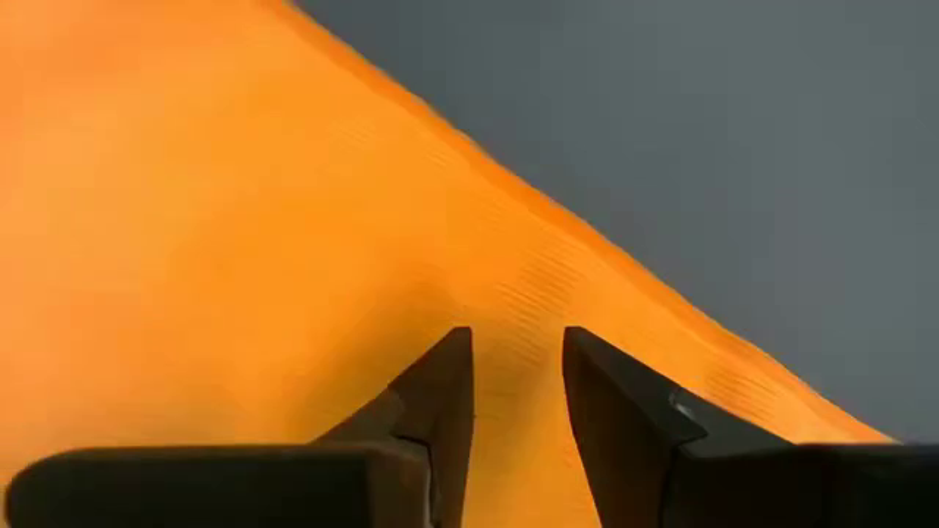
The gap from the gripper tips to the strip at (512,294) is around 1.0 in.
